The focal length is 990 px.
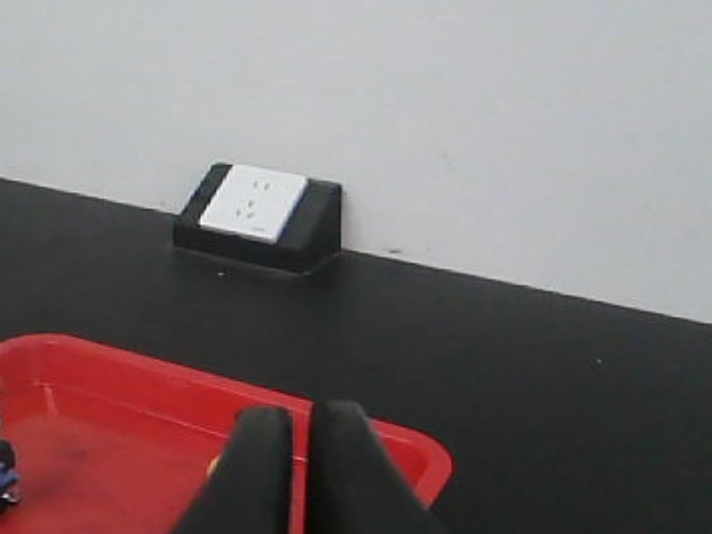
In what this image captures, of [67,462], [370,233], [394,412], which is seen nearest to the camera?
[67,462]

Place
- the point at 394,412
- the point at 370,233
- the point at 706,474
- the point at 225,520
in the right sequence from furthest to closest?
the point at 370,233
the point at 394,412
the point at 706,474
the point at 225,520

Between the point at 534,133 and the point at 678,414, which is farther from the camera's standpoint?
the point at 534,133

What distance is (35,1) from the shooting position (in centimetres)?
107.4

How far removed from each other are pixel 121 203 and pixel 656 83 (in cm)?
58.5

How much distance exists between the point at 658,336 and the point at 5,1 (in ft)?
2.550

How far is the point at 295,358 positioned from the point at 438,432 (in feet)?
0.470

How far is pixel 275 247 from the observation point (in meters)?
0.938

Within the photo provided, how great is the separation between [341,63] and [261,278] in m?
0.222

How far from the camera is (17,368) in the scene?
0.686 m

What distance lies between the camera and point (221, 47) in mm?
998

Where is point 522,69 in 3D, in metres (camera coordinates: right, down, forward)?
(0.147, -0.176, 0.883)

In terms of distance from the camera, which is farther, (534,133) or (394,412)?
(534,133)

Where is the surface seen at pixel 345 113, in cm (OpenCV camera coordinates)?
(-1.0, -15.1, 96.7)

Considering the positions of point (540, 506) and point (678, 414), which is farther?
point (678, 414)

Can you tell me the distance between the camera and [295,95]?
3.223ft

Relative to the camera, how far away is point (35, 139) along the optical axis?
1.137m

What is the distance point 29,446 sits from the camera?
24.57 inches

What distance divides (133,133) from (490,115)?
15.95 inches

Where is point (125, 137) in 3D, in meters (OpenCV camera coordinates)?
(-0.257, -0.144, 1.085)

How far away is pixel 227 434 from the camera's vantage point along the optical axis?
0.647 m

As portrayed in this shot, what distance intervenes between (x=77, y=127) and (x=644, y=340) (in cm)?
65.2

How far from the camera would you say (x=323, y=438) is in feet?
0.351
